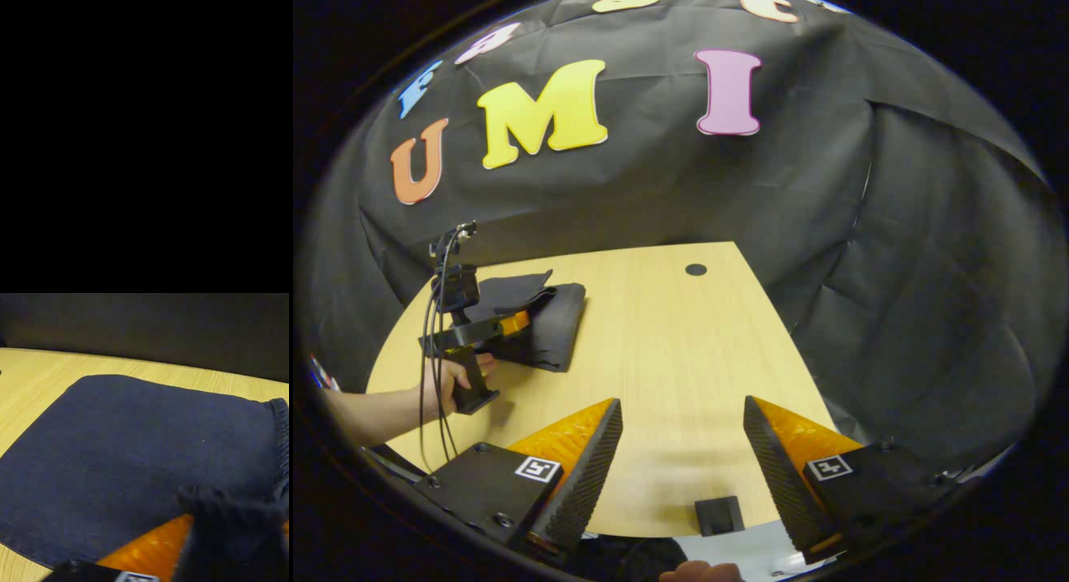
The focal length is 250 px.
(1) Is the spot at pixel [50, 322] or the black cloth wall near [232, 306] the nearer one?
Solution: the black cloth wall near [232, 306]
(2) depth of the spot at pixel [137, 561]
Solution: approx. 11 cm
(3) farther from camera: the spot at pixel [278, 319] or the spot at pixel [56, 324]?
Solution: the spot at pixel [56, 324]
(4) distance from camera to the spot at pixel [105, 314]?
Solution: approx. 36 cm
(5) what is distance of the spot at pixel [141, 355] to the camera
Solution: approx. 42 cm
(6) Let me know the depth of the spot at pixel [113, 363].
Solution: approx. 43 cm
